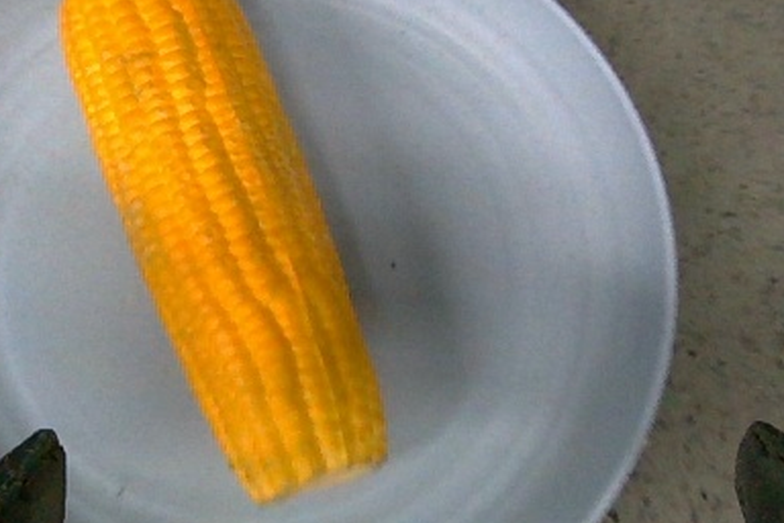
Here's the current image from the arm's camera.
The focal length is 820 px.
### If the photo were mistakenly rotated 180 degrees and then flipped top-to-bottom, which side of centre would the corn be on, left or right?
right

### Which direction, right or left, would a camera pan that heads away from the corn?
right

